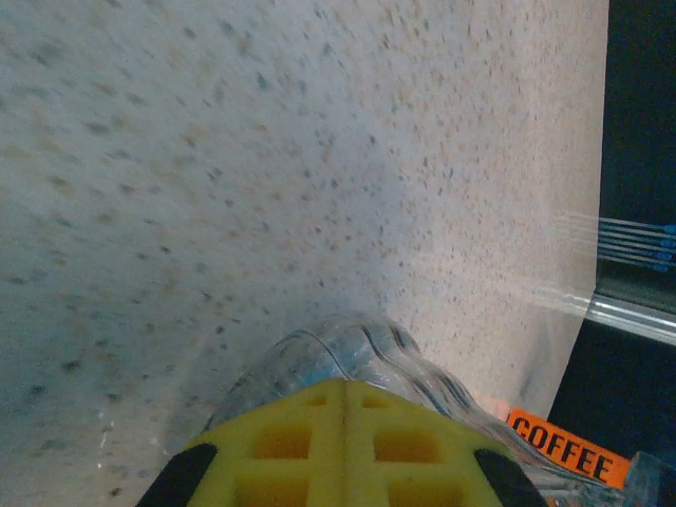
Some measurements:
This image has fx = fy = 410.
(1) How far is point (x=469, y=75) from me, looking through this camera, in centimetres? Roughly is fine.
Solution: 19 cm
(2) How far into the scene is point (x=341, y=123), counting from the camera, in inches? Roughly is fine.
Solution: 5 in
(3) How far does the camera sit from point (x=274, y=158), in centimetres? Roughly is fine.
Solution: 11 cm
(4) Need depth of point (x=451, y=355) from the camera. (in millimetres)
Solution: 259 mm
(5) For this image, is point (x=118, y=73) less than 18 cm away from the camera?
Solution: yep
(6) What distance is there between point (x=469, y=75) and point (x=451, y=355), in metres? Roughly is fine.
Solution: 0.16 m
